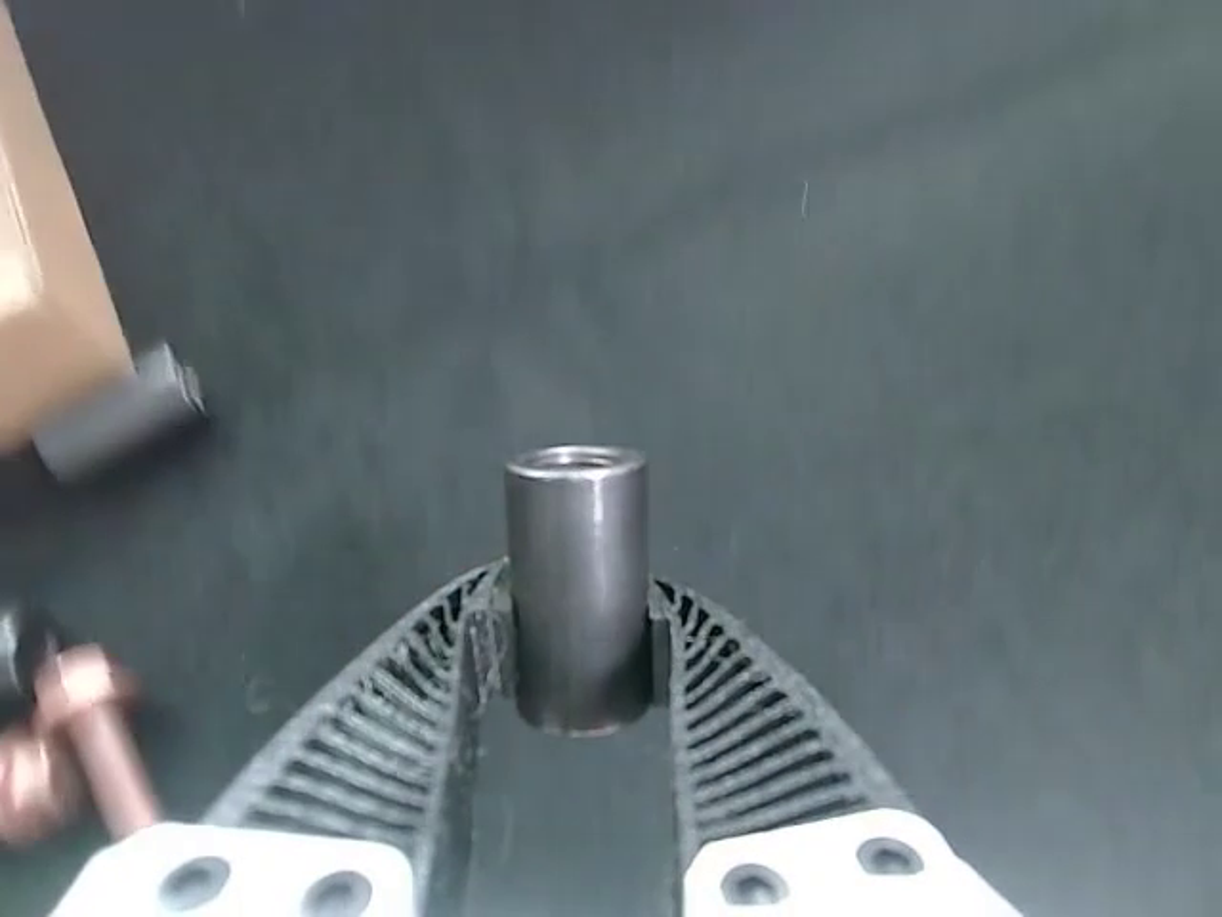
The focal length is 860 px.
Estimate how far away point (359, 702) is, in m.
0.098
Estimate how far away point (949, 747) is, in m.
0.186
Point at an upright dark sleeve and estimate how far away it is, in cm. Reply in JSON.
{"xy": [573, 575], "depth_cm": 11.5}
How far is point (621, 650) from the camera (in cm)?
12.0
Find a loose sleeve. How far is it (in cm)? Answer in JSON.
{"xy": [115, 425], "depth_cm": 22.0}
